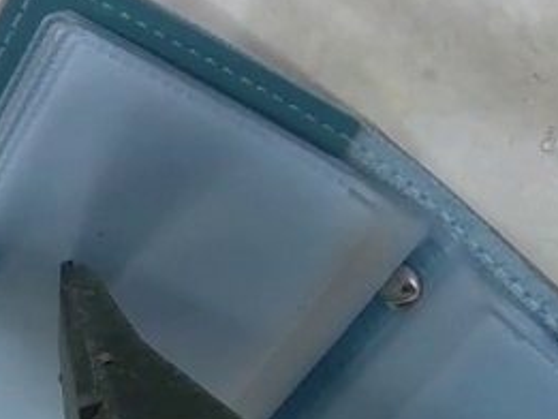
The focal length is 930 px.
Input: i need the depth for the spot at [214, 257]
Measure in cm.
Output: 14.2 centimeters
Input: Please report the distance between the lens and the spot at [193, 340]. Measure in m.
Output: 0.147 meters
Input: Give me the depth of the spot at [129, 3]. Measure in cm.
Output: 13.5 centimeters
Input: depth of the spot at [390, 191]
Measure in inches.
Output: 5.7 inches
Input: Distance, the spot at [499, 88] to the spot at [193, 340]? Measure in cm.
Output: 5.9 centimeters
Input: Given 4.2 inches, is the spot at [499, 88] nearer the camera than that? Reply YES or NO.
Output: NO
